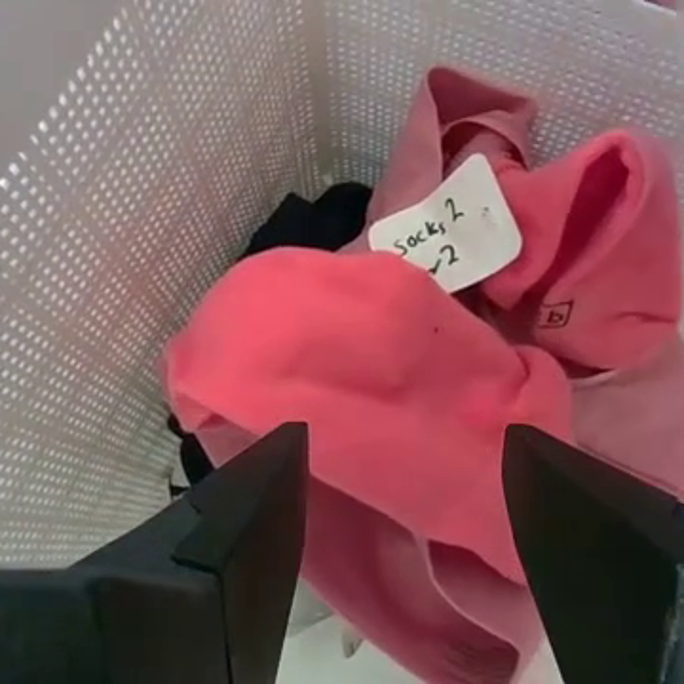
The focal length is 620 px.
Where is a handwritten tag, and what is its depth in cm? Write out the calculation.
Position in the image: (445, 225)
Opposite edges: (424, 197), (481, 280)
Span in the image = sqrt((481 - 424)^2 + (280 - 197)^2) = 101 px
True span: about 3.3 cm
Depth = focal length * true span / span in the image = 620 * 3.3 / 101 = 20.3 cm
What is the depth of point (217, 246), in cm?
23.4
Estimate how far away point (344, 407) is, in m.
0.16
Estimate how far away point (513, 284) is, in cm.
19.7
